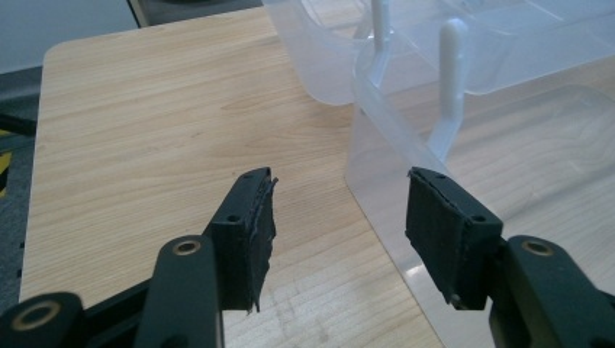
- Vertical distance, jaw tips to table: 120 millimetres
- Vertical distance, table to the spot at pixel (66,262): 0 millimetres
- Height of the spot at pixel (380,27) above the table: 122 millimetres
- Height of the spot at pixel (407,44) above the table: 116 millimetres
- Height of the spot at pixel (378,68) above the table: 105 millimetres
